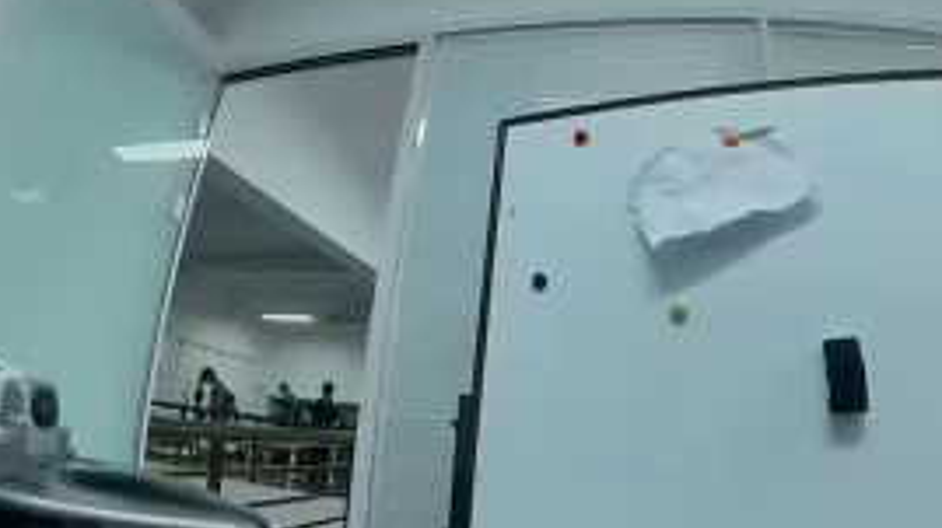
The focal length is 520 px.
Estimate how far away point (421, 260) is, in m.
1.471
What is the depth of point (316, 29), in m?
1.916
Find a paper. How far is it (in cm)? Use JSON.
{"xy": [702, 187], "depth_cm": 87.6}
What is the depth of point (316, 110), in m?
2.154
